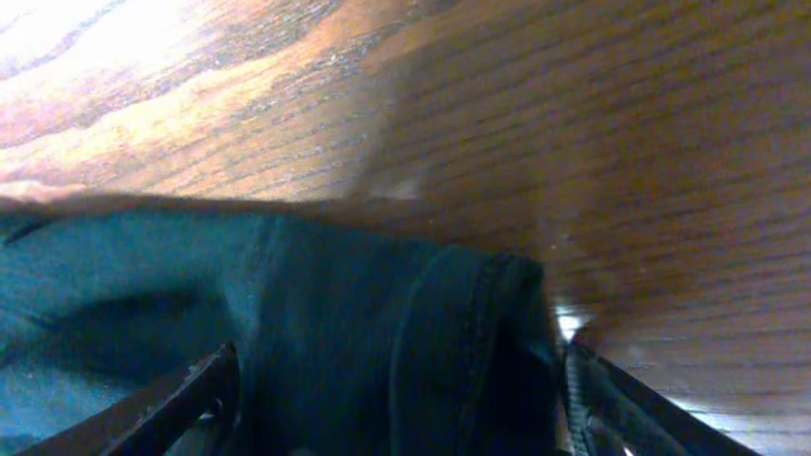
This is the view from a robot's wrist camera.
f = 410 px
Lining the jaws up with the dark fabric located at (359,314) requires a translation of 1 cm to the left and 0 cm up.
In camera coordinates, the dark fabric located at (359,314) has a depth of 11 cm.
